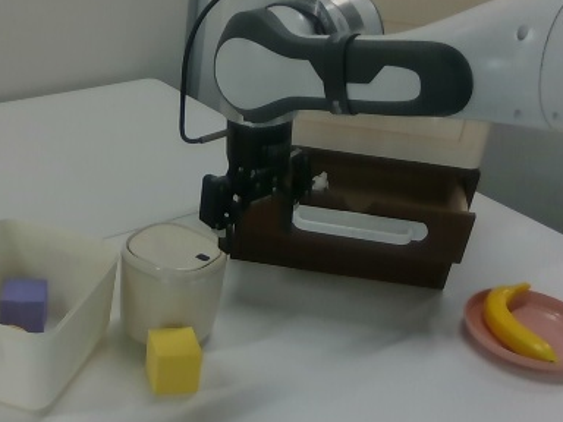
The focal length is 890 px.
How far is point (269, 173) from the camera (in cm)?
103.3
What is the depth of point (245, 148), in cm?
98.4
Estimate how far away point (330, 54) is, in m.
0.744
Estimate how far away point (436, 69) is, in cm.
69.1
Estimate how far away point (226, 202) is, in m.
1.040
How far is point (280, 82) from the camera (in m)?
0.785
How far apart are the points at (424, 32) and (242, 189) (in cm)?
34.9
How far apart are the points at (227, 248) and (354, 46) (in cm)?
37.0
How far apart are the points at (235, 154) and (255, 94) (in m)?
0.194
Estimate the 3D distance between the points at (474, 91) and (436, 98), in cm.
2.9
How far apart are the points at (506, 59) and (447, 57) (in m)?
0.043
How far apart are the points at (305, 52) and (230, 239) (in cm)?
32.8
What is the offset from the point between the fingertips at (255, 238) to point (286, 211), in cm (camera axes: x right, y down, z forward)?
3.8, -3.2, 0.1
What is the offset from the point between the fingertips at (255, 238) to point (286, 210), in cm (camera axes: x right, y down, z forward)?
3.8, -3.4, 0.0
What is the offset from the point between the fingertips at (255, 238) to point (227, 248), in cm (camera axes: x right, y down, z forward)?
-3.6, 1.4, -3.3
